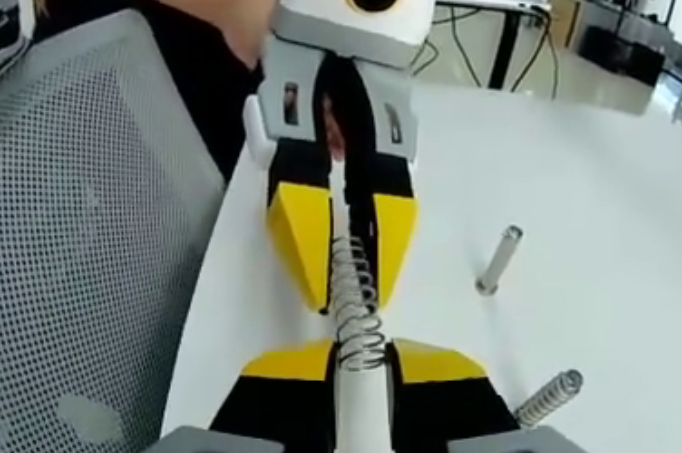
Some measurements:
| the coil spring at 360,334_width | 0.017 m |
| depth at the coil spring at 360,334 | 0.127 m |
